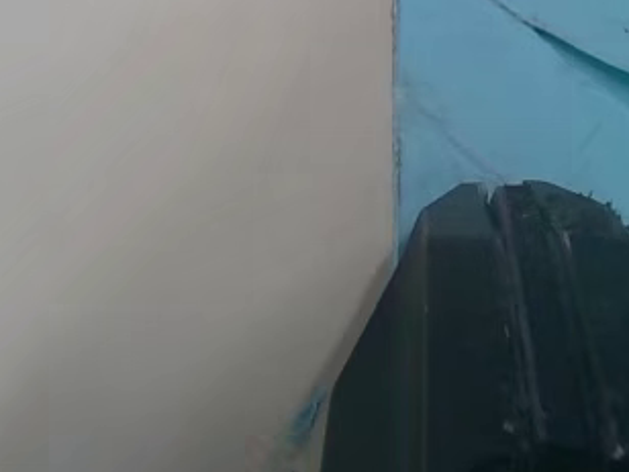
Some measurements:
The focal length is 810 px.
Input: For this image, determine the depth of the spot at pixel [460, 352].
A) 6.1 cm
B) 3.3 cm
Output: A
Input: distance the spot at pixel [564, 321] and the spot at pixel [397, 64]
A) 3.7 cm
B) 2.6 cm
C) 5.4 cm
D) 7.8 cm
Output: C
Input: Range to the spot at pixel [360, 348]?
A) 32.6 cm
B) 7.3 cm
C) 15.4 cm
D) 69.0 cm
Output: B
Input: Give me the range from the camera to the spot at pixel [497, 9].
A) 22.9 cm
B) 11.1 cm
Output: B
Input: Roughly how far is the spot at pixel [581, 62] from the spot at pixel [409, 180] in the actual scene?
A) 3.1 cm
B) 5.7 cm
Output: A
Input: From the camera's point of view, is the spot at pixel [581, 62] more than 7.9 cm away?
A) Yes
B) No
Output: A
